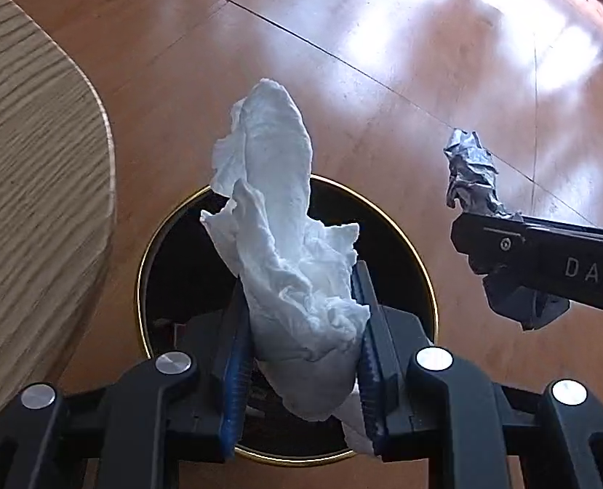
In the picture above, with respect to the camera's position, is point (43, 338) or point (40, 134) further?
point (40, 134)

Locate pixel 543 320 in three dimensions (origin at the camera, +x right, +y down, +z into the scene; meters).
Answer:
(0.105, 0.037, 0.175)

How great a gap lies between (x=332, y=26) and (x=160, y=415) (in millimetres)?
1014

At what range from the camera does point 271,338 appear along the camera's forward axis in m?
0.10

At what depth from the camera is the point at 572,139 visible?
3.493 ft

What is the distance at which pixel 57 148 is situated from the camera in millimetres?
126

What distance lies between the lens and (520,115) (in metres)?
1.02

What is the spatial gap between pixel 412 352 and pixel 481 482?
0.04 meters

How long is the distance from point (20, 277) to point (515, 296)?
176 millimetres

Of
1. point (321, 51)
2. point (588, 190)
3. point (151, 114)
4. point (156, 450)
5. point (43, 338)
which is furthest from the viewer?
point (588, 190)

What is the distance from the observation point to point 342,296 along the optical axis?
108mm

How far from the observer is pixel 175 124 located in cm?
67.6

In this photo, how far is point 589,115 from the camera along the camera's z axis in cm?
118.4

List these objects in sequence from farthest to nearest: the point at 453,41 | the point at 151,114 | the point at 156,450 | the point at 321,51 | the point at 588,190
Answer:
the point at 453,41 > the point at 588,190 > the point at 321,51 > the point at 151,114 > the point at 156,450

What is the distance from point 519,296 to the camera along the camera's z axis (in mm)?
168

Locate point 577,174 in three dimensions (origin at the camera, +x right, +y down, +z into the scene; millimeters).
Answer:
(714, -152, 990)

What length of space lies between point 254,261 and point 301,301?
0.60 inches

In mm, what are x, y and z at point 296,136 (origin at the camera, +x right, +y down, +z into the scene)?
(-1, -29, 118)

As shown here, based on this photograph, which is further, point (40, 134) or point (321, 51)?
point (321, 51)

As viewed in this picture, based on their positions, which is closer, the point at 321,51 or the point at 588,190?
the point at 321,51

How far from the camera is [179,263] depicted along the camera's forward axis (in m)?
0.37

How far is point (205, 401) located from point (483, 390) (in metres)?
0.05

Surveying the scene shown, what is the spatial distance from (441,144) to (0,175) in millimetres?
853
